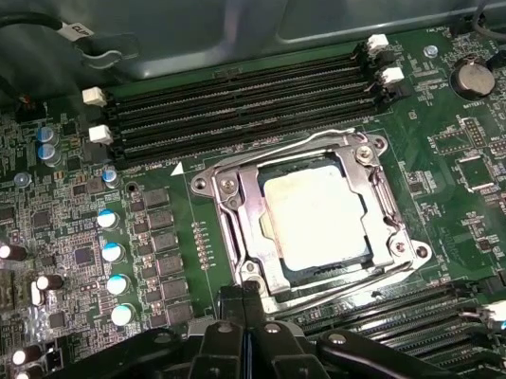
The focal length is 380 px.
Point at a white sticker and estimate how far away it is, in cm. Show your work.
Position in the image: (73, 32)
Edge pixels: (59, 33), (91, 30)
Apparent size = √((91 − 59)² + (33 − 30)²) = 32 px
True size ≈ 1.3 cm
Distance from the camera = focal length × true size ÷ apparent size = 380 × 1.3 ÷ 32 = 15.4 cm
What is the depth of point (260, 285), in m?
0.165
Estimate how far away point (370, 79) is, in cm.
19.6
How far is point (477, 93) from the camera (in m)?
0.200
